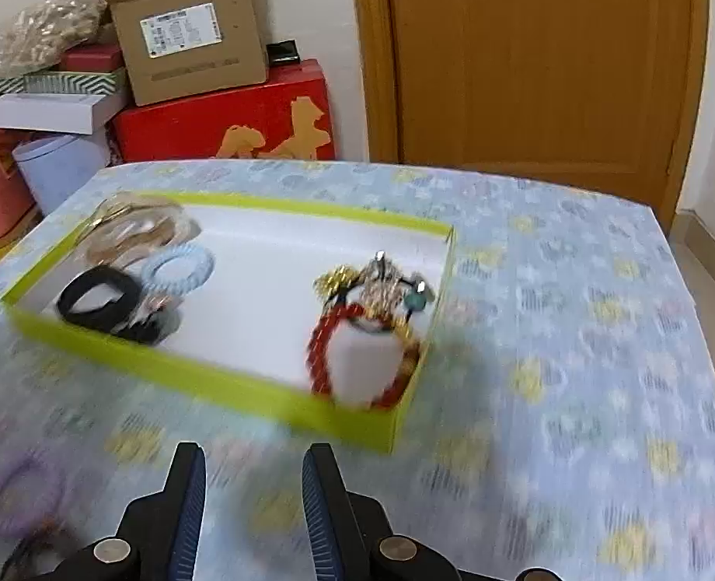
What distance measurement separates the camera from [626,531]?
17.6 cm

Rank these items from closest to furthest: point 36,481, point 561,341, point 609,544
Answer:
point 609,544 → point 36,481 → point 561,341

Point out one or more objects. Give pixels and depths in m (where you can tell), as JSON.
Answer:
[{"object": "floral blue cloth", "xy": [604, 362], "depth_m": 0.253}, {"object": "green-rimmed white tray", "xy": [211, 385], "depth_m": 0.224}, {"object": "purple coil tie", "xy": [29, 490]}, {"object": "red bead bracelet", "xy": [332, 354]}]

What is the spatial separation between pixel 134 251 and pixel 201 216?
2.35 inches

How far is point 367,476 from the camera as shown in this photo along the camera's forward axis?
0.677 ft

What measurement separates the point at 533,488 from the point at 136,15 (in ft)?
2.79

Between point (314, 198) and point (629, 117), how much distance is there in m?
1.01

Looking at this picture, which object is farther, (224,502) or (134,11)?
(134,11)

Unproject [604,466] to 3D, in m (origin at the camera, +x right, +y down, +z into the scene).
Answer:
(0.127, 0.080, 0.204)

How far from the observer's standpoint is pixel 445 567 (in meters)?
0.07

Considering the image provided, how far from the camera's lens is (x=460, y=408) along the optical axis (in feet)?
0.77

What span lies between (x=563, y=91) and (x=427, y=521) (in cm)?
104.4

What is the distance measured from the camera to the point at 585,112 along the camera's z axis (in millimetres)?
990

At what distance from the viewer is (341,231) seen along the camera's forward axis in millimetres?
327

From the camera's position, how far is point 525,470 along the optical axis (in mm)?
205

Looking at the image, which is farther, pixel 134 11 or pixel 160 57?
pixel 160 57

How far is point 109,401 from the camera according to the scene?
237 millimetres

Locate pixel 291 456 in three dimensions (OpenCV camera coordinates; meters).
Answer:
(-0.029, 0.078, 0.215)
